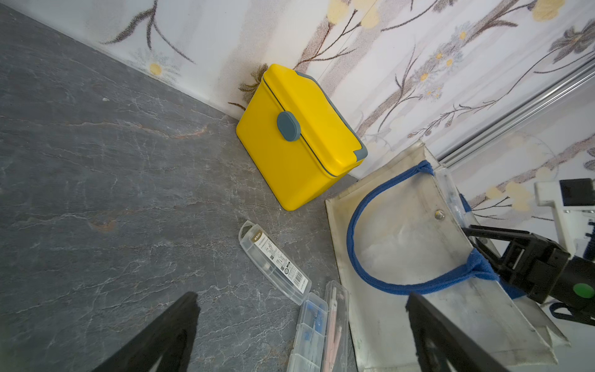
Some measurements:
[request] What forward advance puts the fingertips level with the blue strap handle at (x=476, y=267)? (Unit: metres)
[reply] Projected onto the approach axis, the distance from the fingertips to the blue strap handle at (x=476, y=267) comes to 0.104 metres.
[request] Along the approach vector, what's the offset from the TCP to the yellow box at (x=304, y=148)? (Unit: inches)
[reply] Ignoring sideways offset, the yellow box at (x=304, y=148) is ahead of the fingertips along the tool axis by 10.2 inches.
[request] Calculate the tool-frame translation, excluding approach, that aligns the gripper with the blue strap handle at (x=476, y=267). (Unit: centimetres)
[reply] To center the blue strap handle at (x=476, y=267) on the tool axis, the gripper moves 19.3 centimetres right and 9.5 centimetres down.
